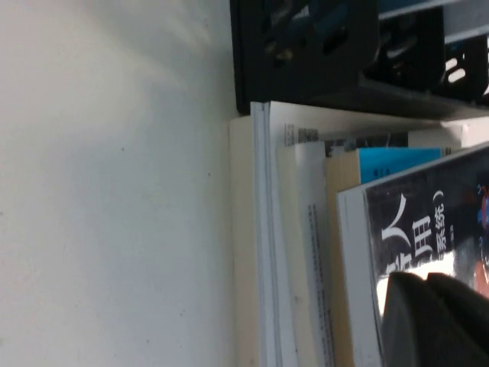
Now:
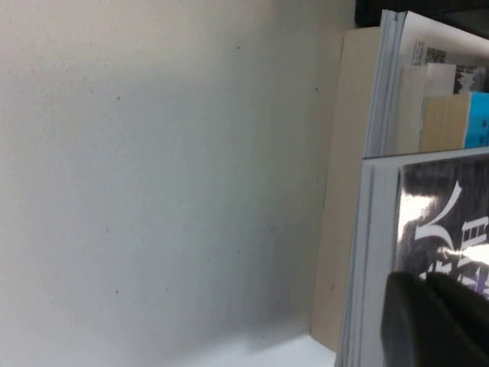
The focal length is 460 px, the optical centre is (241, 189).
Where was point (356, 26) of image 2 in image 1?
[239, 114]
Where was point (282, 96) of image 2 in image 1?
[174, 186]
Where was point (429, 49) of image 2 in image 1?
[300, 129]
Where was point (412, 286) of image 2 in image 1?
on the gripper
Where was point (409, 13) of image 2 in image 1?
[272, 102]
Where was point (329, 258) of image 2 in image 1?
[244, 333]
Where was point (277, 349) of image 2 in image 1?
out of view
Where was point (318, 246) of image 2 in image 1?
[234, 323]
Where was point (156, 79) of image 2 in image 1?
[37, 190]
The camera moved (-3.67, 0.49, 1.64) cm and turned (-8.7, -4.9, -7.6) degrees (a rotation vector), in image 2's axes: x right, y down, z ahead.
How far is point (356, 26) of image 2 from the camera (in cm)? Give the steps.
In image 1: (239, 114)
Lens distortion: small
Without the rotation = (239, 114) rotated by (8.7, 4.9, 7.6) degrees = (294, 43)
Disparity in x = 294 − 356 = -62 px
Pixels from centre = 294 − 241 = 53 px
Depth = (focal length × move right − pixels from centre × move ahead) / disparity = (460 × (-3.67) − 53 × 1.64) / (-62) = (-1688.2 − 86.92) / (-62) = -1775.12 / (-62) = 28.6 cm
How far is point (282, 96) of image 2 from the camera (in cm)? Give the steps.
In image 1: (174, 186)
Lens distortion: small
Without the rotation = (174, 186) rotated by (8.7, 4.9, 7.6) degrees = (219, 110)
Disparity in x = 219 − 282 = -63 px
Pixels from centre = 219 − 241 = -22 px
Depth = (focal length × move right − pixels from centre × move ahead) / disparity = (460 × (-3.67) − (-22) × 1.64) / (-63) = (-1688.2 − (-36.08)) / (-63) = -1652.12 / (-63) = 26.2 cm
